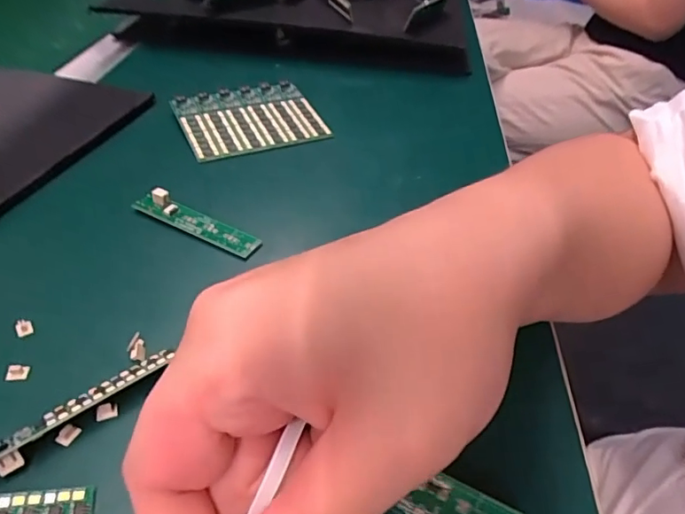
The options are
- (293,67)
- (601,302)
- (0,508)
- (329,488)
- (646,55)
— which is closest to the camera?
(329,488)

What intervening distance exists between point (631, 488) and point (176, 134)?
1.261 feet

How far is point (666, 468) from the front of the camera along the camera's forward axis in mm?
315

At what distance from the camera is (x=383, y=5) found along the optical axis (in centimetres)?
53.3

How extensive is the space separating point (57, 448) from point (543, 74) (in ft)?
3.17

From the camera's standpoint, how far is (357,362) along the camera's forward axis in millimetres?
106

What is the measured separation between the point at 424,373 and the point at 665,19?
0.93 meters

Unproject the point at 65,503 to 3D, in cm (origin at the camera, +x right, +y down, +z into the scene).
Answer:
(-9.6, 8.6, 17.7)

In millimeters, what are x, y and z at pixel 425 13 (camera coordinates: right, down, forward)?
(82, -239, 502)

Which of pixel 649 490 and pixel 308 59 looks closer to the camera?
pixel 649 490

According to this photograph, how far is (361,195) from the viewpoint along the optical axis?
340 mm

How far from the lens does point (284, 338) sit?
105mm

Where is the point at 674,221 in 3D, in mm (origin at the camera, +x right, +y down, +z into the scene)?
(158, -17, 242)

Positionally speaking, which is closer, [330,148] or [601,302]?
[601,302]

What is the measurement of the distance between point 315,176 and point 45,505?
0.793 feet

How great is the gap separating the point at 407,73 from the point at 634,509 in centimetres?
39.2

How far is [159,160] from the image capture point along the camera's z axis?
0.34 meters

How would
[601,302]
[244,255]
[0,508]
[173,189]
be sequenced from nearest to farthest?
[0,508] < [601,302] < [244,255] < [173,189]

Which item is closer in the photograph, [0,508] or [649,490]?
[0,508]

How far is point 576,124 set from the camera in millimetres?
867

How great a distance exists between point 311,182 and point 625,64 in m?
0.73

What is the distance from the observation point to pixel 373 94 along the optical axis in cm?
45.7

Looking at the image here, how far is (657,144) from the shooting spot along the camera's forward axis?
0.24m
